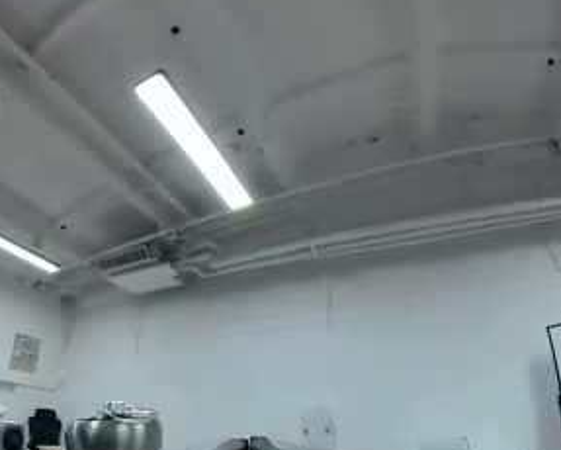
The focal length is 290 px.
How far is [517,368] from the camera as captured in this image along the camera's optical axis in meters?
2.014

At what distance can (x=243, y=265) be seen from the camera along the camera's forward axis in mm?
2944

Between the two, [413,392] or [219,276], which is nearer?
[413,392]

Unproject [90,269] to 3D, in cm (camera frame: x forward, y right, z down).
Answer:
(360.6, -262.8, 51.5)

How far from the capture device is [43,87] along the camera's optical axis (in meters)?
1.979

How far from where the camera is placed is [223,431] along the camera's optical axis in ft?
7.938

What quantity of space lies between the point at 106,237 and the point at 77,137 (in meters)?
1.646

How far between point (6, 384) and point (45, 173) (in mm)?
3002

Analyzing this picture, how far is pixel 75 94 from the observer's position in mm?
2150

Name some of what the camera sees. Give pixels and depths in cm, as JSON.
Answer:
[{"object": "ceiling strip lights", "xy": [194, 141], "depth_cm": 181.3}]

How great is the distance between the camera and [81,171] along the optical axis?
267.0 cm

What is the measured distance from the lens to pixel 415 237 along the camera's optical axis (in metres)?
2.608

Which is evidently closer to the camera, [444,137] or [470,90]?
[470,90]

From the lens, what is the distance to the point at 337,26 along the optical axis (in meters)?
2.152

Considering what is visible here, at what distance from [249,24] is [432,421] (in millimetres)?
3427

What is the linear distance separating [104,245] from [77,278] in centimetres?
67.2

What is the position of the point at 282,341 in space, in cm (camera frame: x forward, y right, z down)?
(280.9, 3.3, 116.0)

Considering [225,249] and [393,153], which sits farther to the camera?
[225,249]
